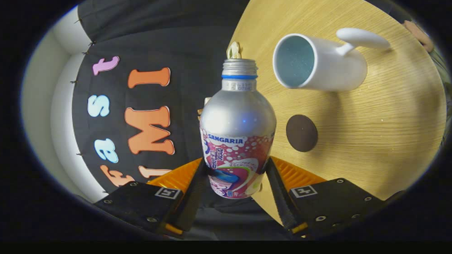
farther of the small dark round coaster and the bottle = The small dark round coaster.
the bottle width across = 56 millimetres.
